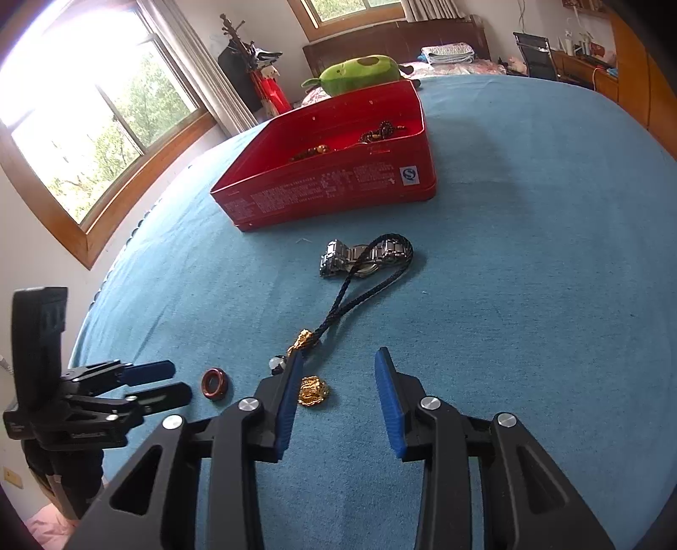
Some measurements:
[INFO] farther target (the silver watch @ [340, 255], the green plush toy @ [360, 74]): The green plush toy.
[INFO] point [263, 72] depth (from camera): 167.0 centimetres.
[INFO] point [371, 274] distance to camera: 20.2 centimetres.
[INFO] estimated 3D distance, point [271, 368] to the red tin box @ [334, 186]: 17.1 centimetres.
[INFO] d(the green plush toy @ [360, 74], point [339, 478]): 63.7 centimetres.
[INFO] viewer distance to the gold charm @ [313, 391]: 16.0 centimetres.
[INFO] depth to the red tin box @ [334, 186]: 23.4 centimetres.
